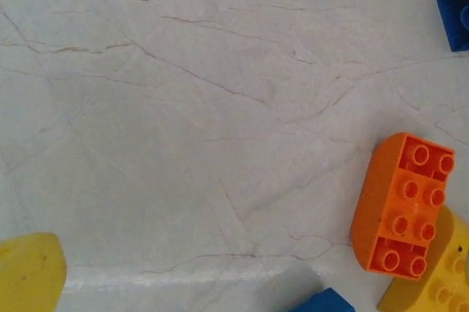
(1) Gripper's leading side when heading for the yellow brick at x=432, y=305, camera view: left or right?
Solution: right
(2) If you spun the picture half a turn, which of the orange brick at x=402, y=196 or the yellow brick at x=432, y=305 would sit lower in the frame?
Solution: the orange brick
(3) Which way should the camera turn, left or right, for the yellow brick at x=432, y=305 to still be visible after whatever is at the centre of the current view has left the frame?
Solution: right
